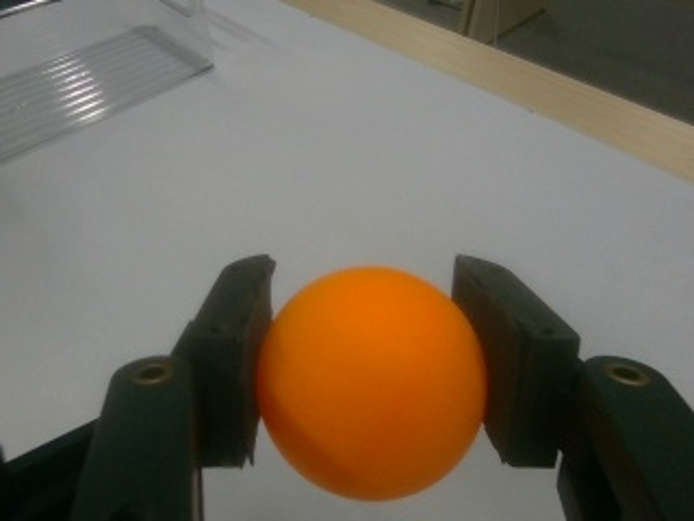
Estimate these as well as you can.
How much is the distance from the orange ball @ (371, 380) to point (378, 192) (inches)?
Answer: 7.7 inches
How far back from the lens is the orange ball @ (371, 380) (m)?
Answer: 0.073 metres
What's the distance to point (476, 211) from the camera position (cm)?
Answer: 25.2 centimetres
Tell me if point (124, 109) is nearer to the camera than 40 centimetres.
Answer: yes
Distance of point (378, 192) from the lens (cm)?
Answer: 25.8 centimetres
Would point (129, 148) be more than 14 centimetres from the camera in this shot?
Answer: yes
